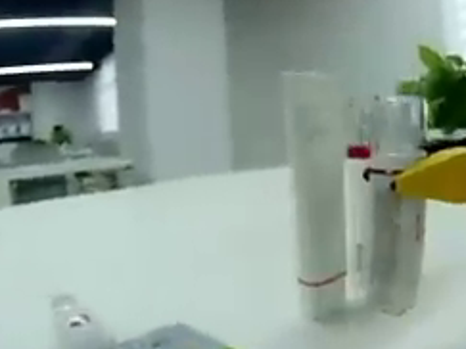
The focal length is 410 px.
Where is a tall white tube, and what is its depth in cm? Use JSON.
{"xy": [315, 108], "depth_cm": 27.7}
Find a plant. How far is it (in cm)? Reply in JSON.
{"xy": [459, 89], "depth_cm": 93.8}
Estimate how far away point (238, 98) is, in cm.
404.4
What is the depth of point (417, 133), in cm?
21.4
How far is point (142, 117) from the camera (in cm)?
285.2
